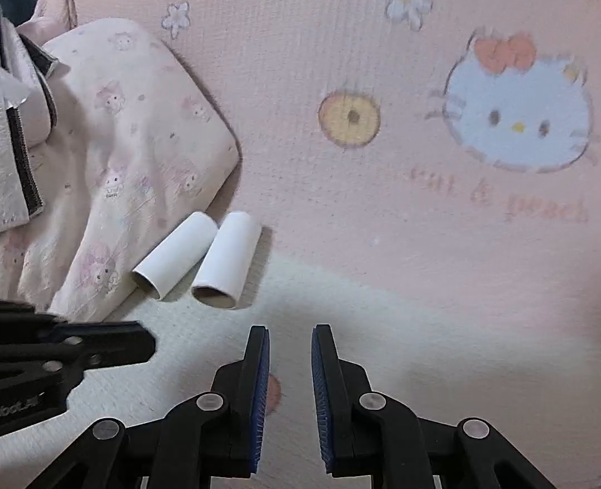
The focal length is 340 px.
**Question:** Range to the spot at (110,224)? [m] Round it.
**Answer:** 0.29 m or so.

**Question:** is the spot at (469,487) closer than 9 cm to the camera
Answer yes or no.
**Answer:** Yes

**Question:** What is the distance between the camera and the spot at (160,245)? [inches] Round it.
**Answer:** Roughly 13 in from the viewpoint.

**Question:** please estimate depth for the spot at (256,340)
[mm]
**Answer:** 110 mm from the camera.

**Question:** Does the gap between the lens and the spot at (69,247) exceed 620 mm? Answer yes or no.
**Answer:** No

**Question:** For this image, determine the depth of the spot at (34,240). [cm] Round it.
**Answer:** Roughly 26 cm from the viewpoint.

